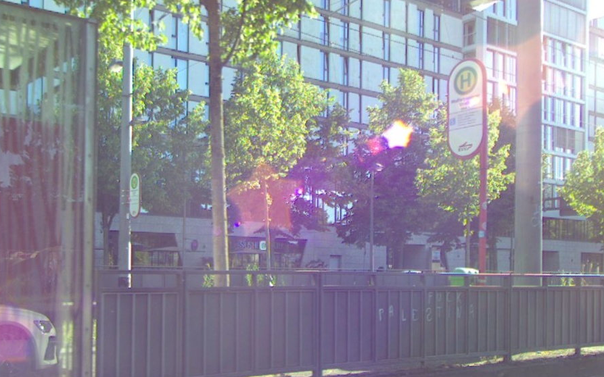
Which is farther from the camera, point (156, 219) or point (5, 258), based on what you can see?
point (156, 219)

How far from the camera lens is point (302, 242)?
55.6 metres

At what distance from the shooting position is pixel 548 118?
7647 centimetres

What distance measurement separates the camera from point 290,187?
35436 millimetres

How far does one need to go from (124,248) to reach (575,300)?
11.7 meters

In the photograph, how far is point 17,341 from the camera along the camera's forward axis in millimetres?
4375

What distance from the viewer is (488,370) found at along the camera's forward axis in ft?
24.5

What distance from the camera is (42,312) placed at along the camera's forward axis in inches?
177

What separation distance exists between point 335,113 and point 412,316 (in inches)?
1208

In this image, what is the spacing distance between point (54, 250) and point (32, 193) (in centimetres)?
43

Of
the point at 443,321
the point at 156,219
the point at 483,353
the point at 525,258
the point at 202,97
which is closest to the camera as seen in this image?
the point at 202,97

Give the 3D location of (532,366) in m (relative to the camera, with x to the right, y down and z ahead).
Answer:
(2.55, 1.96, 8.06)

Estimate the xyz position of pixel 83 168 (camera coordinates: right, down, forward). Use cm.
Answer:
(-158, -15, 466)

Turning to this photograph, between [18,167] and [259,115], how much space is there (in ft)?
52.7

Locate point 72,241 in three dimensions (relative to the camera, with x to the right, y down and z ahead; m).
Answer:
(-1.67, 0.36, 4.65)

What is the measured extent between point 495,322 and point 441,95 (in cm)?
286

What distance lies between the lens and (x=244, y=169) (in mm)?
20426

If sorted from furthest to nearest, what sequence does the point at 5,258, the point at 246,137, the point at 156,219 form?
the point at 156,219 > the point at 246,137 > the point at 5,258

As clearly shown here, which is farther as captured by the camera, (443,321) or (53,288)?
(443,321)

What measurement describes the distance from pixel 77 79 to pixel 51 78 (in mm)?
334

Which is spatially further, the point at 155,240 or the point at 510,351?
the point at 155,240

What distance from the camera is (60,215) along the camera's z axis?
15.3 ft

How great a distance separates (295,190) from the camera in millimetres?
37646
